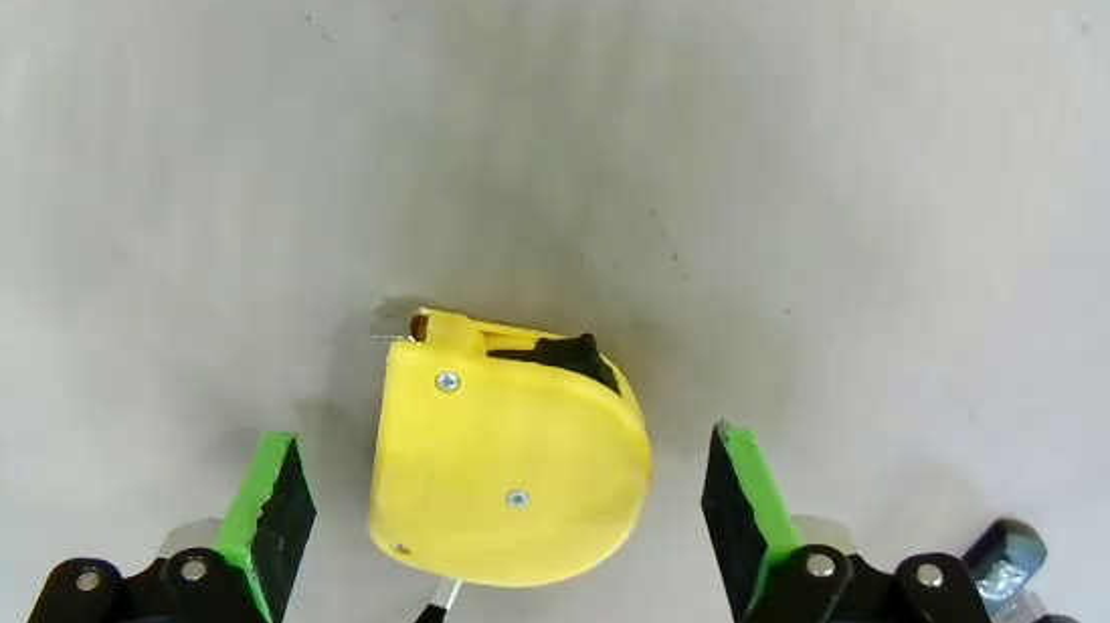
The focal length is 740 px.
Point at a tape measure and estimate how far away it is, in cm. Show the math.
Location: (506, 464)
Endpoints: (376, 442), (649, 449)
Size in the image = √((649 − 376)² + (449 − 442)²) = 273 px
Actual size ≈ 5.2 cm
Distance = focal length × actual size / size in the image = 740 × 5.2 / 273 = 14.1 cm
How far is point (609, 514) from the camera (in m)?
0.140
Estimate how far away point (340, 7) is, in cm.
12.9
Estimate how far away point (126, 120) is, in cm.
13.6
